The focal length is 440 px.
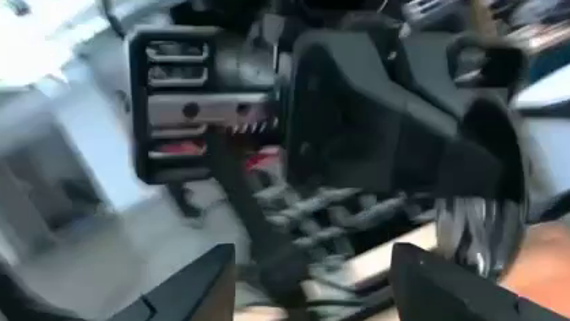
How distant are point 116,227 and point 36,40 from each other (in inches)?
88.26

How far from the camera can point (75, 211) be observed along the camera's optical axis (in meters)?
4.927

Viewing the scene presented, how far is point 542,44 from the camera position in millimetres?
2066

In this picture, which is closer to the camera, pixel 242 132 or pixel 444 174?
pixel 444 174

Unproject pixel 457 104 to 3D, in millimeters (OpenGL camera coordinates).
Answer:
(58, 19, -150)

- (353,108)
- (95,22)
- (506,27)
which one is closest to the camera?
(353,108)

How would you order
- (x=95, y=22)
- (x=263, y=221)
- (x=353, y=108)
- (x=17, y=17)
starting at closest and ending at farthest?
(x=353, y=108) < (x=263, y=221) < (x=17, y=17) < (x=95, y=22)

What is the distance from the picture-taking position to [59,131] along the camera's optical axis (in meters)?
4.811

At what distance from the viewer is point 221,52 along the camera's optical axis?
166 mm

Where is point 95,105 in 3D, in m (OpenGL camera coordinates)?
(-2.144, 0.620, -4.913)

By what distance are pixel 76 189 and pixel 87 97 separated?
1.059 metres

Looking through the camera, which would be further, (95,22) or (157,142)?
(95,22)

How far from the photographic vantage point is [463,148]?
13.0cm

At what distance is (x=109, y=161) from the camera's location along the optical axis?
16.450 ft

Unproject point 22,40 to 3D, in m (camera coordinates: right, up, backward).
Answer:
(-2.570, 1.175, -4.233)

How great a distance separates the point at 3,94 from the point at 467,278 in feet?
18.116

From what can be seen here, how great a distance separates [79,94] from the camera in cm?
485.1

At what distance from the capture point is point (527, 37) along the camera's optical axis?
7.422ft

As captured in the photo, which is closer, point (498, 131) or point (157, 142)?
point (498, 131)

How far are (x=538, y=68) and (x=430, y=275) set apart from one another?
284.3 cm

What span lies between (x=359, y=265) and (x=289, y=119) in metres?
0.653

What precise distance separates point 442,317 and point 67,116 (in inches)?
211.33

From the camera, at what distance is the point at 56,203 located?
486.1 centimetres
